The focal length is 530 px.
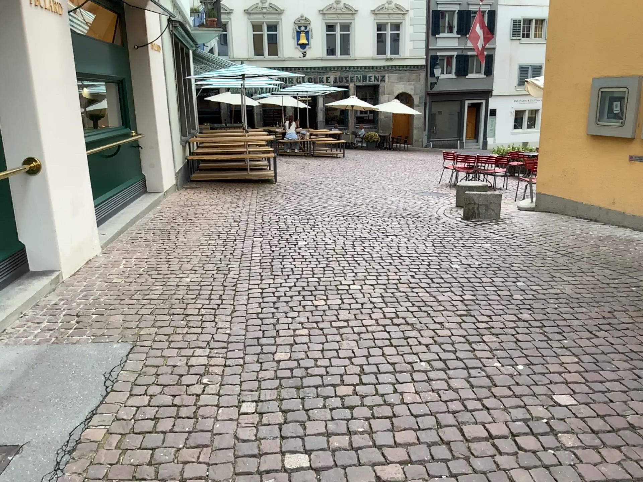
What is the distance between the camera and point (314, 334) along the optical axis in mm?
3533

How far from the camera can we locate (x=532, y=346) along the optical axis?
130 inches

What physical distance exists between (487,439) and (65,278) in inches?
144

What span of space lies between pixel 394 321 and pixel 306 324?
611 mm

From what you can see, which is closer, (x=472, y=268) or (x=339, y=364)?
(x=339, y=364)

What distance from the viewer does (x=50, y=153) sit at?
4406mm

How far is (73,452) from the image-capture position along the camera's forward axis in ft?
7.53

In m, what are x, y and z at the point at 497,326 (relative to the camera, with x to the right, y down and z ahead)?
(1.22, 0.58, 3.61)

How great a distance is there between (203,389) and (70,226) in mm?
2527

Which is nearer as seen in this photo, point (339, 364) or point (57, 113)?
point (339, 364)

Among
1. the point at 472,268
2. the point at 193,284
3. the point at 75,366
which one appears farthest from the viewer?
the point at 472,268

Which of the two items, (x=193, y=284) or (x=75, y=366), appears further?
(x=193, y=284)

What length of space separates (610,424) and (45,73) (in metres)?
4.63

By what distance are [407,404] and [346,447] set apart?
18.1 inches

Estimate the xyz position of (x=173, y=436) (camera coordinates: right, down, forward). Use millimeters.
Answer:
(-648, 888, 2426)

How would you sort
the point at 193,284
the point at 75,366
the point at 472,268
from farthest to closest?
the point at 472,268 > the point at 193,284 > the point at 75,366

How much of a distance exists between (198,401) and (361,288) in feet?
6.52

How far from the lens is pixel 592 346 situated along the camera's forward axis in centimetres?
330

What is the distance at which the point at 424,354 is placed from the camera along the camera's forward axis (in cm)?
321

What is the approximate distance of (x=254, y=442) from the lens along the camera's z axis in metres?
2.40

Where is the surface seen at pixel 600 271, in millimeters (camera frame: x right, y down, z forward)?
(2591, 272, 4875)

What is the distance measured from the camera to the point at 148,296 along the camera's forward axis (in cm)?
417

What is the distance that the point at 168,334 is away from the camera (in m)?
3.50
